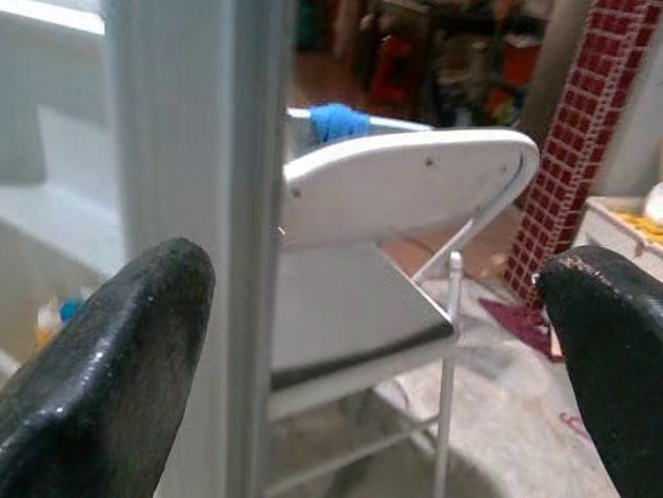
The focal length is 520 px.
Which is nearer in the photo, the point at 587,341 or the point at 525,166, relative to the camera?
the point at 587,341

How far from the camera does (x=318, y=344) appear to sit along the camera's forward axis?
74.7 cm

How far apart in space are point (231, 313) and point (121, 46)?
0.805ft

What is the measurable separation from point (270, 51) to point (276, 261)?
185mm

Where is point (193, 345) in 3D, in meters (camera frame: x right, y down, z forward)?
(-0.025, 0.017, 0.091)

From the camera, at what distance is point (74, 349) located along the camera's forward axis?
2.51 inches

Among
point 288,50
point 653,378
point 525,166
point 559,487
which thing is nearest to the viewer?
point 653,378

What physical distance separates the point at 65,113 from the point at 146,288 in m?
0.483

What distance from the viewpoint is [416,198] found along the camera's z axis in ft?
1.966

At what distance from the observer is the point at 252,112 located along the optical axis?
37.2 cm

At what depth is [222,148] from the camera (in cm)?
37.9

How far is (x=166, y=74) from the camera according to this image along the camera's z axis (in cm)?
32.5

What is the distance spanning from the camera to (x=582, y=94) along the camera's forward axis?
1.333m

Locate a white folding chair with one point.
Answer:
(392,207)

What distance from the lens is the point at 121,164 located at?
0.337 m

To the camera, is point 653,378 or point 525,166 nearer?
point 653,378

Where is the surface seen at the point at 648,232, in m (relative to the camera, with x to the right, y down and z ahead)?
(0.815, -0.042, 1.278)
